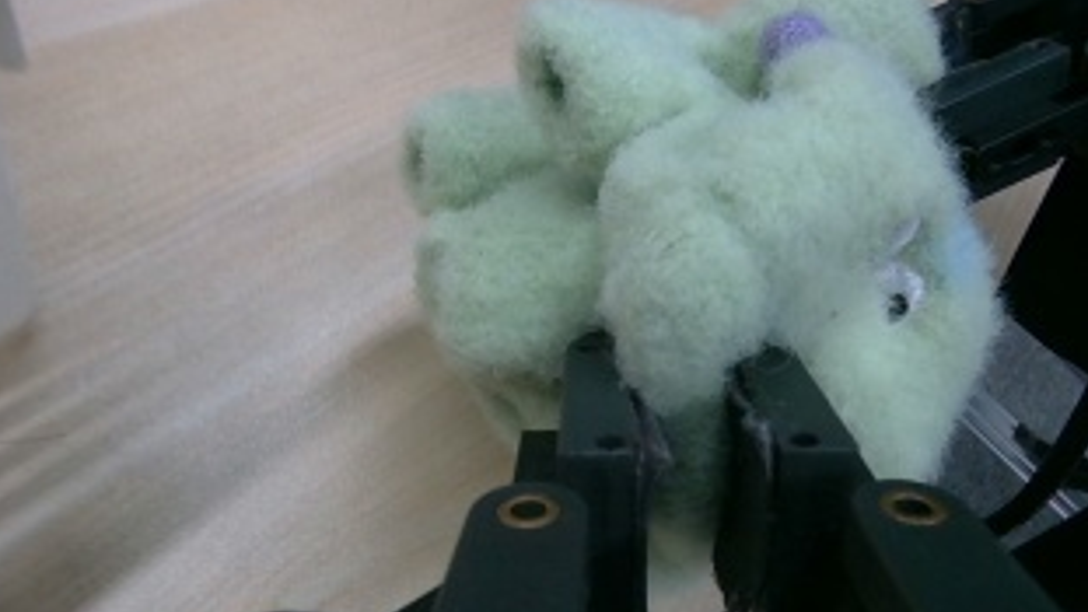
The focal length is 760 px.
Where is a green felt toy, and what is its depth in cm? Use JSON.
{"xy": [697, 197], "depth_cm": 7.6}
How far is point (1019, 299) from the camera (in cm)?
130.0
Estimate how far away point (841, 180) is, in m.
0.080
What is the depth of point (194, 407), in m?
0.126
